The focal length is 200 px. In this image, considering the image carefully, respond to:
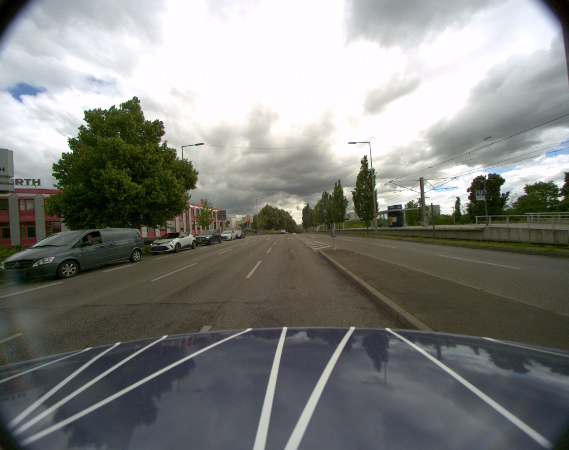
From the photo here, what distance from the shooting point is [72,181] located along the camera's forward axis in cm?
1420

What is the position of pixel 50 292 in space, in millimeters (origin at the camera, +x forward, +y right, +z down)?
(5904, -6940, 1913)

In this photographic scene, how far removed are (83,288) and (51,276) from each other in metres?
2.00

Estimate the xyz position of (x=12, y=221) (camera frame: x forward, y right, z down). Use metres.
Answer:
(24.08, -32.95, -0.69)

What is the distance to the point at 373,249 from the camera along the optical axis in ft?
42.1

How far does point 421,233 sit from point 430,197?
209 inches

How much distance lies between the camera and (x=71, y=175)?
13133 mm

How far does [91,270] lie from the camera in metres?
8.23

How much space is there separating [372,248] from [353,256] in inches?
175

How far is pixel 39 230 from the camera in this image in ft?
82.1

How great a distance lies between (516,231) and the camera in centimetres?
1454

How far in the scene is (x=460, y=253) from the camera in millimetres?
10149

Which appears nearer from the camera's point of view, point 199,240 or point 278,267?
point 278,267

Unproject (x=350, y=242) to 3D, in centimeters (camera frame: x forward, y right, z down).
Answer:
(1790, 586, 137)

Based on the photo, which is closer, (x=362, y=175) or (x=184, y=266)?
(x=184, y=266)

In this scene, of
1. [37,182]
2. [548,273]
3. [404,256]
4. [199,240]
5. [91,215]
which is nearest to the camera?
[548,273]

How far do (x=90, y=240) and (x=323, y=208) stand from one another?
42700mm

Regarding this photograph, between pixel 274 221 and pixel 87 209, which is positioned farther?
pixel 274 221

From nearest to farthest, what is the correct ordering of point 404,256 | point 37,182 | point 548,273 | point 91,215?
point 548,273 → point 404,256 → point 91,215 → point 37,182

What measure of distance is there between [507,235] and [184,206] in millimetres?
27457

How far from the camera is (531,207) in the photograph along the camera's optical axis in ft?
85.6

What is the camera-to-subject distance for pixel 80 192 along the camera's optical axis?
12850 mm

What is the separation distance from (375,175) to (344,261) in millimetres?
21037
